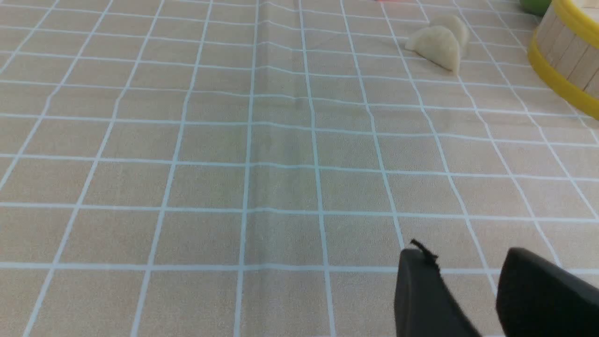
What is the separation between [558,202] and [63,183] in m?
0.325

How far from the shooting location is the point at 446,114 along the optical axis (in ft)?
1.154

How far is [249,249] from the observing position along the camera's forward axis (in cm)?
24.2

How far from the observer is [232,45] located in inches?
15.40

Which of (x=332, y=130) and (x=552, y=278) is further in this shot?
(x=332, y=130)

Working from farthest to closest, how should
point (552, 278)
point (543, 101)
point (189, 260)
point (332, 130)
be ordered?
point (543, 101)
point (332, 130)
point (189, 260)
point (552, 278)

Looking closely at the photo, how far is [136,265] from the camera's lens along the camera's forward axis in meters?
0.228

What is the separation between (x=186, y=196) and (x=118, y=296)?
0.070 metres

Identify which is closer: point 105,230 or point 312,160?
point 105,230

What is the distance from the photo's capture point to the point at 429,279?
97 millimetres

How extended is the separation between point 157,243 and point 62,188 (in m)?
0.073

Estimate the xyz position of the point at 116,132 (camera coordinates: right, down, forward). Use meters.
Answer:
(-0.129, -0.029, 0.295)

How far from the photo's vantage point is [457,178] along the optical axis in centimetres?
30.0

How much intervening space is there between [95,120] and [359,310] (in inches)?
8.76

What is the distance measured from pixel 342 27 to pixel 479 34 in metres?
0.153

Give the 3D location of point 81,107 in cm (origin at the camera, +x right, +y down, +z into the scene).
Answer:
(-16.1, -4.8, 30.9)

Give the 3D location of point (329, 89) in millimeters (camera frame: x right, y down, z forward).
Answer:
(23, -72, 359)

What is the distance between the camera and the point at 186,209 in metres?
0.256

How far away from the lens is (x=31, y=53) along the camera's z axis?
0.351 meters

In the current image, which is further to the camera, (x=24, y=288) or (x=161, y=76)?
(x=161, y=76)

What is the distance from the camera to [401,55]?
415 millimetres

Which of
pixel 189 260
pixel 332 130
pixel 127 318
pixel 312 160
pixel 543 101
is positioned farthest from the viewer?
pixel 543 101

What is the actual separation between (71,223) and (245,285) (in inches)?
4.20
